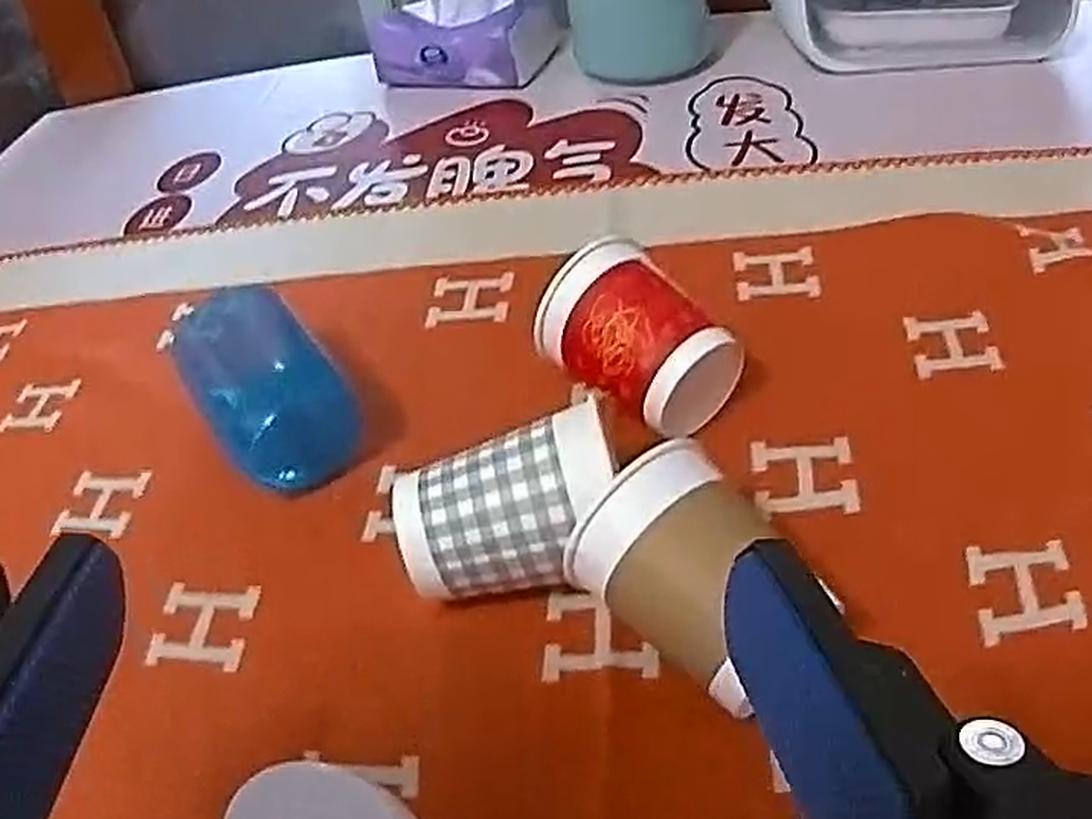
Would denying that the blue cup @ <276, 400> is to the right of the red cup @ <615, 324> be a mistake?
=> No.
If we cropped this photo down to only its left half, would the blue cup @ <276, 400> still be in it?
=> Yes.
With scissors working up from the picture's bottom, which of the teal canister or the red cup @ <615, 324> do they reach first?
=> The red cup.
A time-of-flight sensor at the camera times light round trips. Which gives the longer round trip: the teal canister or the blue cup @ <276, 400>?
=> The teal canister.
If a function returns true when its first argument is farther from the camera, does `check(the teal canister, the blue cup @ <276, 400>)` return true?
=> Yes.
